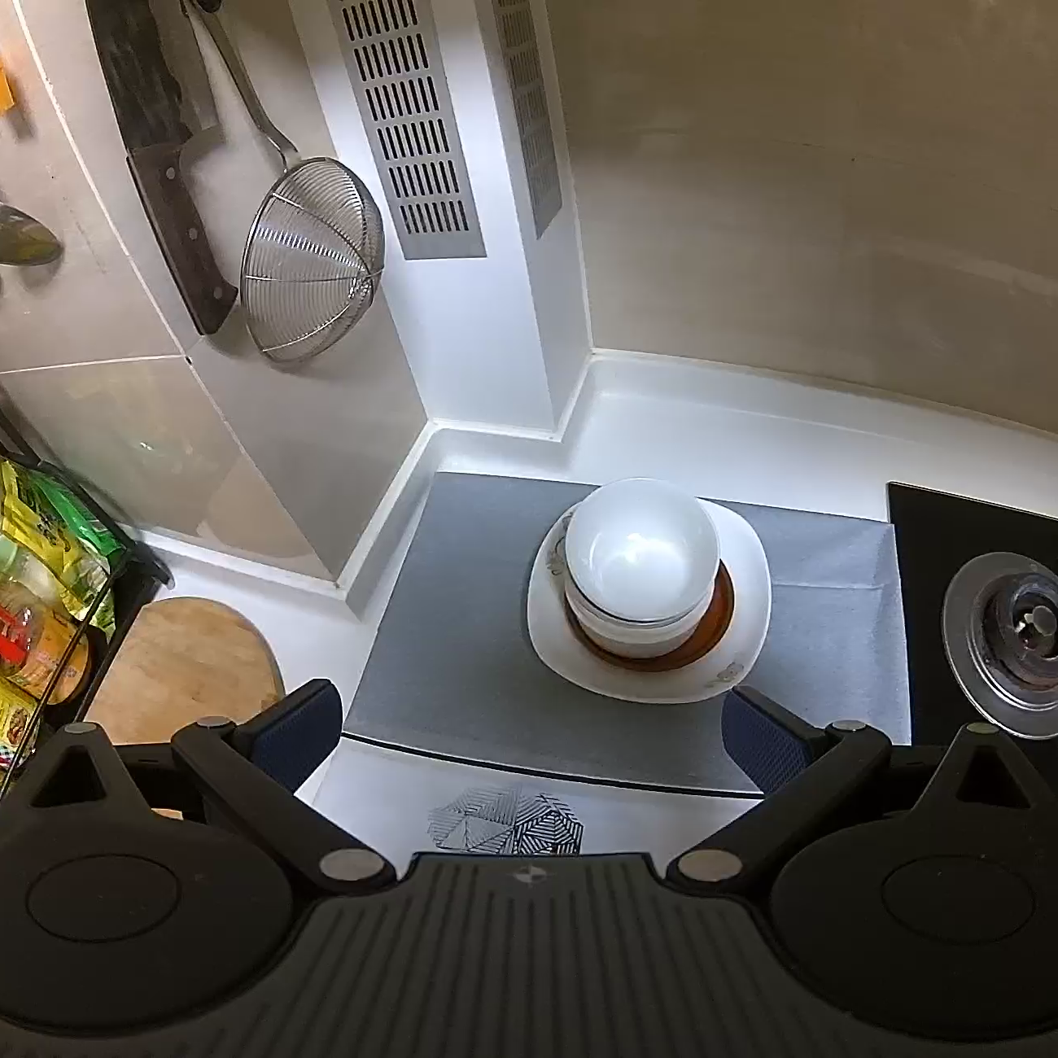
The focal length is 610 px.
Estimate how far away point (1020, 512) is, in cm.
53.7
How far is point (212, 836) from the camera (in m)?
0.061
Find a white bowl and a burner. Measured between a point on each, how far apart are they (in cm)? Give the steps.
White bowl: at (640, 541), depth ~ 46.6 cm
Burner: at (1016, 630), depth ~ 43.5 cm
Difference in the image plane ~ 37.8 cm
Depth difference = 46.6 - 43.5 = 3.1 cm
Straight-line distance = sqrt(difference in the image plane**2 + depth difference**2) = sqrt(37.8**2 + 3.1**2) = 37.9 cm
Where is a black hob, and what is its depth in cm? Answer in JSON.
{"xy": [943, 531], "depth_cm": 54.2}
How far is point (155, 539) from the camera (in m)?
0.607
